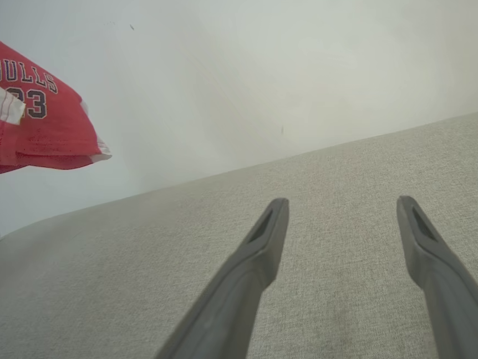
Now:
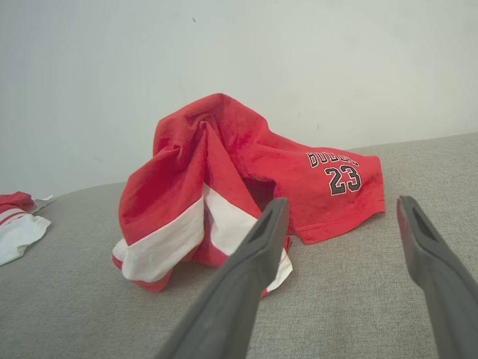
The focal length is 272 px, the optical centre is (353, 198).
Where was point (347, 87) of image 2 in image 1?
[306, 84]
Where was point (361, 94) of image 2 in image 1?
[322, 90]
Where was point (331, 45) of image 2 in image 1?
[284, 41]
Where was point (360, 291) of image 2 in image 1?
[319, 319]
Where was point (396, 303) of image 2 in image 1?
[359, 330]
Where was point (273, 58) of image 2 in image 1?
[223, 60]
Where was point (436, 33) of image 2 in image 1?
[392, 18]
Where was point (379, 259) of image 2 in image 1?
[340, 277]
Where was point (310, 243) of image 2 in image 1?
hidden
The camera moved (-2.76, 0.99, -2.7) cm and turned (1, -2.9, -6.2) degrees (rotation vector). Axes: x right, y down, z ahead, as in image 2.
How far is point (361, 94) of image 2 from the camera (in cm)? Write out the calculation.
Same point in image 1: (322, 90)
Lens distortion: small
Corrected for the turn = (322, 90) rotated by (-1, 2.9, 6.2) degrees = (347, 94)
Disparity in x = 347 − 361 = -14 px
Pixels from centre = 347 − 353 = -6 px
Depth = (focal length × move right − pixels from centre × move ahead) / disparity = (272 × (-2.76) − (-6) × (-2.7)) / (-14) = (-750.72 − 16.2) / (-14) = -766.92 / (-14) = 54.8 cm
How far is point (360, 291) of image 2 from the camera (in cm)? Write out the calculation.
Same point in image 1: (319, 319)
Lens distortion: small
Corrected for the turn = (319, 319) rotated by (-1, 2.9, 6.2) degrees = (320, 320)
Disparity in x = 320 − 360 = -40 px
Pixels from centre = 320 − 353 = -33 px
Depth = (focal length × move right − pixels from centre × move ahead) / disparity = (272 × (-2.76) − (-33) × (-2.7)) / (-40) = (-750.72 − 89.1) / (-40) = -839.82 / (-40) = 21.0 cm
